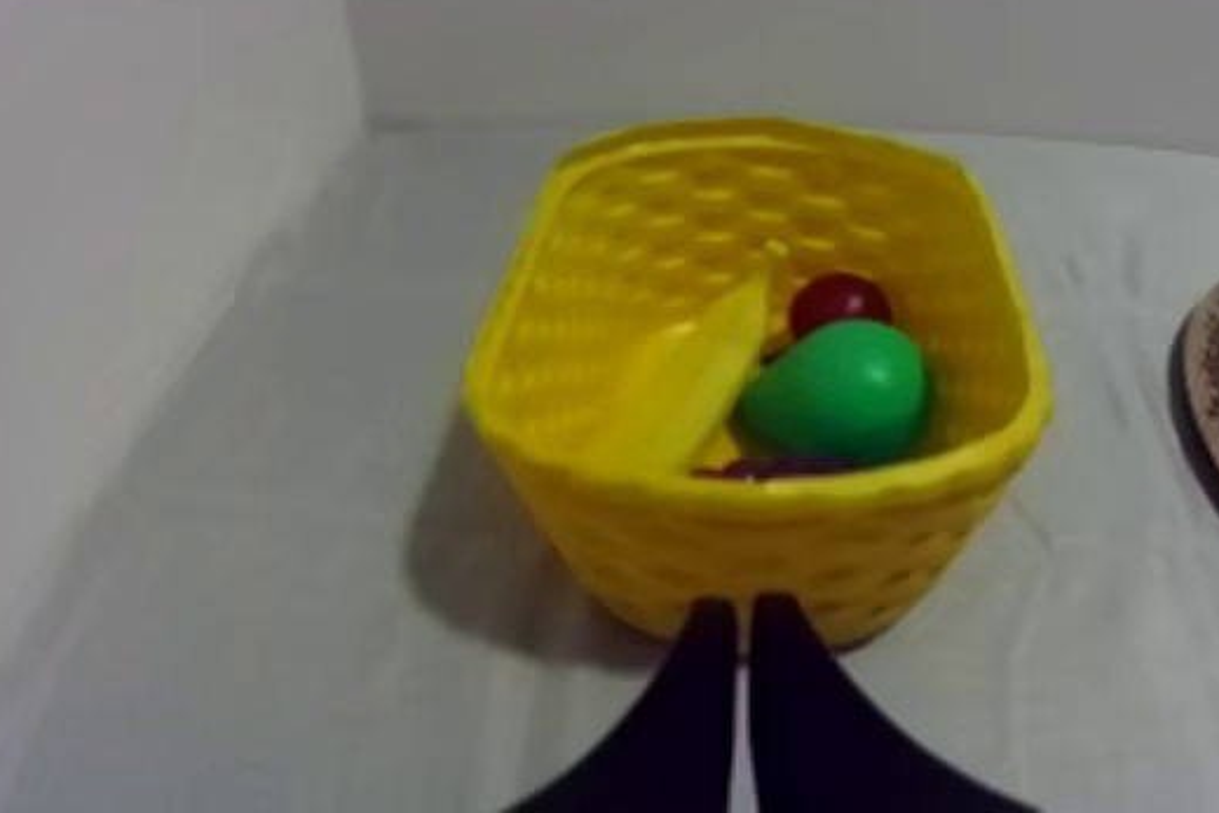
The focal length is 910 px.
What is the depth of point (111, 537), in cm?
34.6
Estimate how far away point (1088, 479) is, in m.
0.37
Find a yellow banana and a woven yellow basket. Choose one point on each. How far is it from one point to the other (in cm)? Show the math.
Yellow banana: at (683, 383), depth: about 37.6 cm
Woven yellow basket: at (870, 556), depth: about 26.2 cm
Offset across the image: about 7.8 cm
Depth offset = 37.6 - 26.2 = 11.4 cm
Distance = sqrt(offset across the image^2 + depth offset^2) = sqrt(7.8^2 + 11.4^2) = 13.8 cm
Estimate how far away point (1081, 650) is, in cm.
30.8
